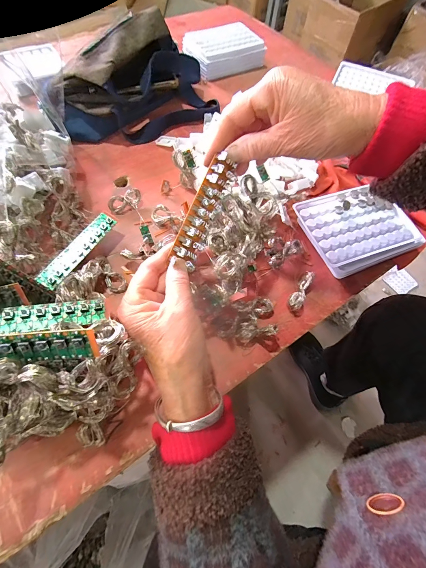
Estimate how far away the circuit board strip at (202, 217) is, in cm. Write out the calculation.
Edge pixels: (226, 153), (180, 259)
True span ≈ 10.3 cm
Span in the image = √((226 − 180)² + (259 − 153)²) = 116 px
Focal length ≈ 270 px
Depth = focal length × true span / span in the image = 270 × 10.3 / 116 = 24.0 cm
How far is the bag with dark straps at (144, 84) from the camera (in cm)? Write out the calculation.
Edge pixels: (67, 133), (198, 61)
True span ≈ 21.7 cm
Span in the image = √((198 − 67)² + (133 − 61)²) = 149 px
Depth = focal length × true span / span in the image = 270 × 21.7 / 149 = 39.3 cm
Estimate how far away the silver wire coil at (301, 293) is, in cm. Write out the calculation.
Edge pixels: (310, 271), (293, 314)
True span ≈ 5.1 cm
Span in the image = √((310 − 293)² + (314 − 271)²) = 46 px
Depth = focal length × true span / span in the image = 270 × 5.1 / 46 = 29.9 cm
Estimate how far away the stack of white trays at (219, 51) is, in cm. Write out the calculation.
Edge pixels: (185, 54), (261, 38)
True span ≈ 14.5 cm
Span in the image = √((261 − 185)² + (54 − 38)²) = 78 px
Depth = focal length × true span / span in the image = 270 × 14.5 / 78 = 50.2 cm
